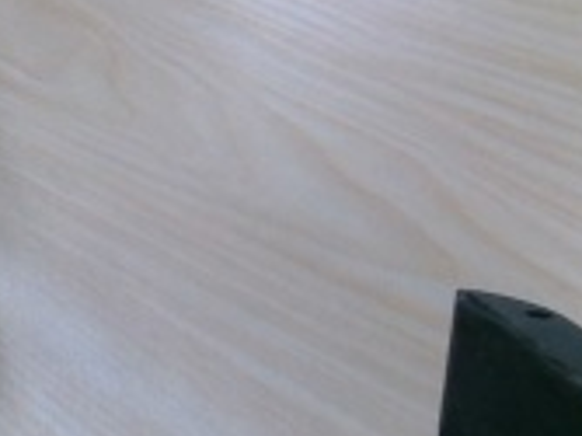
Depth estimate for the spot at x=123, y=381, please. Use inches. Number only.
6.2
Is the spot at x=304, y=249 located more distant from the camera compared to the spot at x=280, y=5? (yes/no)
no
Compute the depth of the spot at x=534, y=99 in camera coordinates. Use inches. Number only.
9.0
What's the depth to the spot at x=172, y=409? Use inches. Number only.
6.1
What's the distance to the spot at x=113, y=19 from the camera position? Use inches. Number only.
9.5
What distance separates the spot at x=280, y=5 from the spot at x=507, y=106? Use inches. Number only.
3.0
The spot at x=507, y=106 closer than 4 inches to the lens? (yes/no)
no
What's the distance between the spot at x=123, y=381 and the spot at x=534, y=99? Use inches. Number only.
5.5
